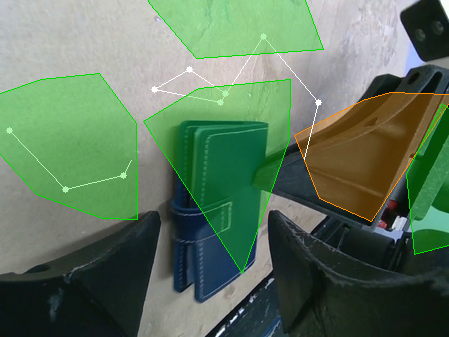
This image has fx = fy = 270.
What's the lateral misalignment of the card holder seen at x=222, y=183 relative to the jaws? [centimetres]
Right by 0.5 centimetres
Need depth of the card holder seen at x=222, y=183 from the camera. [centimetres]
About 16.1 centimetres
